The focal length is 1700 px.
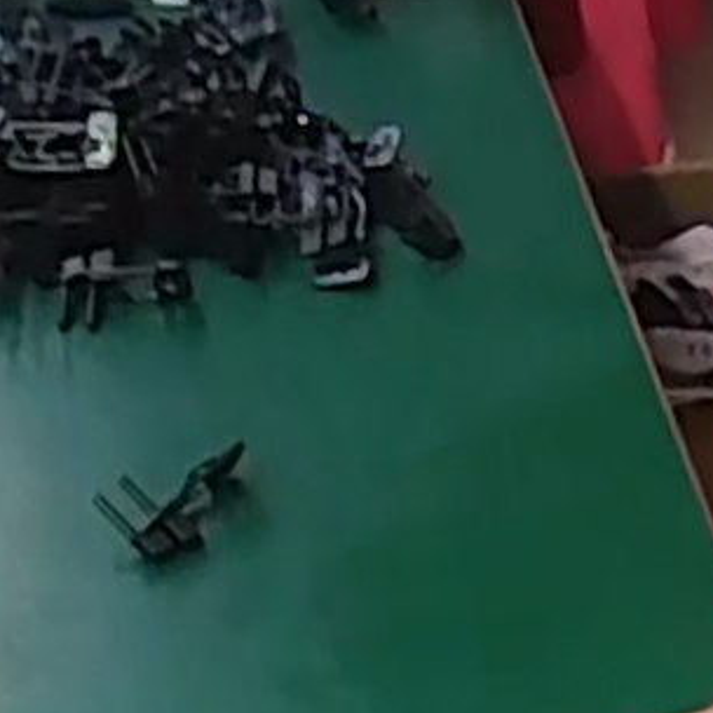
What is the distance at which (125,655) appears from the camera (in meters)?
0.433

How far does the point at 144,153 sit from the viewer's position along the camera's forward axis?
1.876 feet

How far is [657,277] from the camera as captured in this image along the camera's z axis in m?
1.416

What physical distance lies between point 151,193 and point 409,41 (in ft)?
0.640

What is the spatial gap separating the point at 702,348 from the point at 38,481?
0.942 m

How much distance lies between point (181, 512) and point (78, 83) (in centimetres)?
20.2

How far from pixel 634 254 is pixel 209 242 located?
922 mm

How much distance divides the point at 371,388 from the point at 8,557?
0.125 metres

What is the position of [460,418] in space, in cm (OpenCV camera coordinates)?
(3.1, 1.9, 51.0)

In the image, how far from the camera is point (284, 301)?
558mm

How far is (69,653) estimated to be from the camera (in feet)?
1.412

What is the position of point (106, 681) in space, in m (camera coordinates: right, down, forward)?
(-0.063, 0.082, 0.424)

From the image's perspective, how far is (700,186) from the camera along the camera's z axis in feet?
4.983

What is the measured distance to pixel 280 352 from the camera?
0.537 meters

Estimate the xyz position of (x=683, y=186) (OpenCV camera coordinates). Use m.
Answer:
(0.288, -0.148, 1.508)

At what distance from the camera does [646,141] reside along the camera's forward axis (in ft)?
6.198

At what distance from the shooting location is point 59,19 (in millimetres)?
685

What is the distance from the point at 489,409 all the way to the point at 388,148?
12.6 cm
